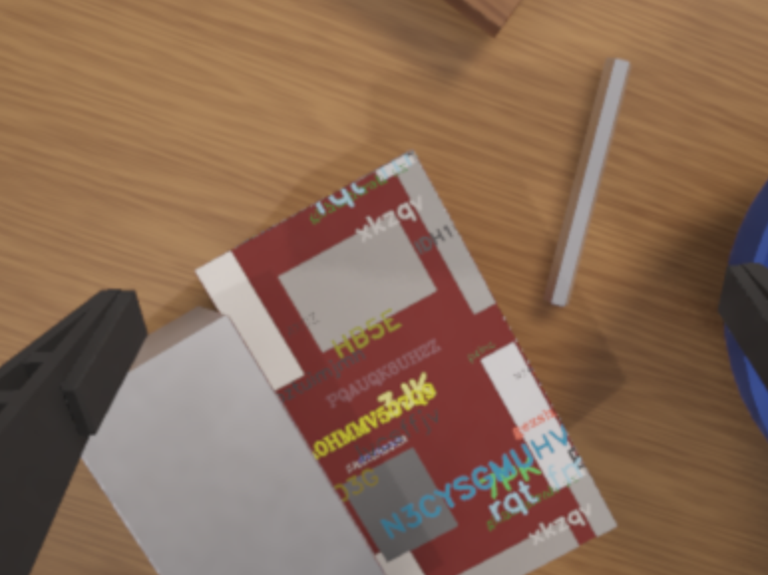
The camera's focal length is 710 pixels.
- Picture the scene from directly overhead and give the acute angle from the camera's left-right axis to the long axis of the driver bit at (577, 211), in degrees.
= 77
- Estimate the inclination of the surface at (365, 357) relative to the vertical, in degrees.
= 90
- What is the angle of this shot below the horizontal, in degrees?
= 78
